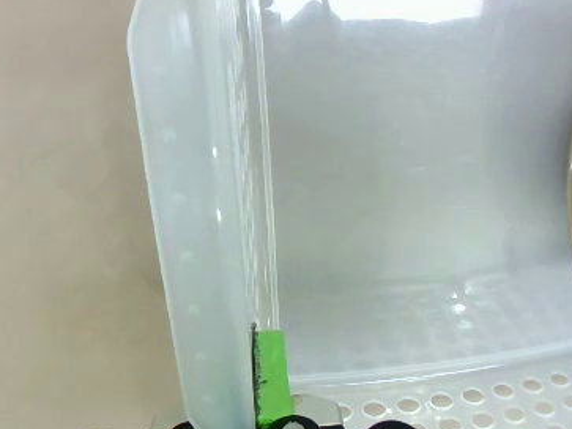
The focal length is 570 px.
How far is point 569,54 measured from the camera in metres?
0.164

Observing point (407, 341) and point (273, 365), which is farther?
point (407, 341)

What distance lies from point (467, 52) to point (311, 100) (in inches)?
1.96

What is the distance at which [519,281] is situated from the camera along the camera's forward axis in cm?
19.6

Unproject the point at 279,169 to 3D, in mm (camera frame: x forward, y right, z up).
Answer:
(174, -2, 14)

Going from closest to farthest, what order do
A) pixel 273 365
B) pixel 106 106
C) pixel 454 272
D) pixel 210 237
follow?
pixel 210 237, pixel 273 365, pixel 106 106, pixel 454 272

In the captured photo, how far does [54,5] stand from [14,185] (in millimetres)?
57

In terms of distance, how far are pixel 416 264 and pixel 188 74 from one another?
128 millimetres

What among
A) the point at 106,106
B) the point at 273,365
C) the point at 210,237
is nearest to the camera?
the point at 210,237

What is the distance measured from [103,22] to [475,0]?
0.107m

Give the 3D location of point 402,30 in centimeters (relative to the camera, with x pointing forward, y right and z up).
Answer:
(15.6, 3.4, 5.2)

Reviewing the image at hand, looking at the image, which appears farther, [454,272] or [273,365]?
[454,272]

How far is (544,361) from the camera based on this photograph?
19.7cm

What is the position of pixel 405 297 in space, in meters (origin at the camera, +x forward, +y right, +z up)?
(0.195, 0.042, -0.029)

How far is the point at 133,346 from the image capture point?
0.615ft

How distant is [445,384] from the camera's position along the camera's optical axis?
195mm

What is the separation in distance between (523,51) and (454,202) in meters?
0.054

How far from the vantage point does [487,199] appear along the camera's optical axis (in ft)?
0.606

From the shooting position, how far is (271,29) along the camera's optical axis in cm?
15.4

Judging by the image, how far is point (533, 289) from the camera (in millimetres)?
197

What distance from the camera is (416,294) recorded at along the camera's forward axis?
0.194 m

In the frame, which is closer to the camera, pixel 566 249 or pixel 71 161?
pixel 71 161

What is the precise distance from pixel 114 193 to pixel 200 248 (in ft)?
0.272
